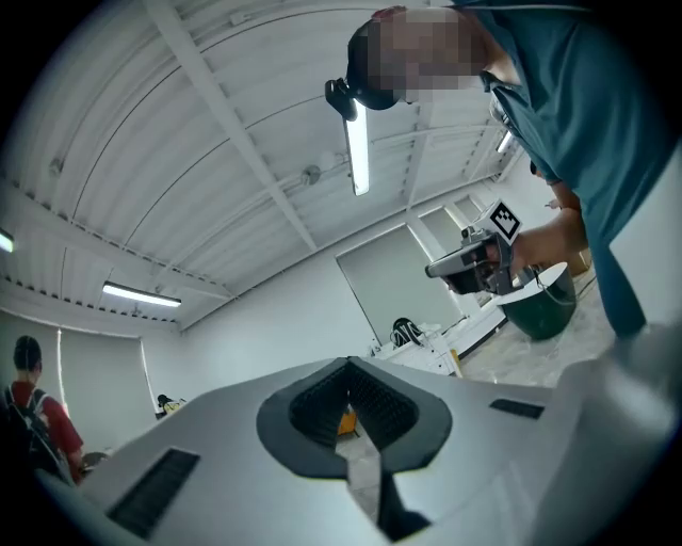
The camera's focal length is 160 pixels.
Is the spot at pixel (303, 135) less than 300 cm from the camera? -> yes
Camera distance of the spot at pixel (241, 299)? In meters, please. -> 2.571 m
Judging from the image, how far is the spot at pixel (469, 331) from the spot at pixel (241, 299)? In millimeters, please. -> 3945 mm
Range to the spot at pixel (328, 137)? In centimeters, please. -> 142.5 cm
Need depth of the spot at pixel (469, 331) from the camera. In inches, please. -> 85.0 in
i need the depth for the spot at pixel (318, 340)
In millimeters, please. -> 2372 mm
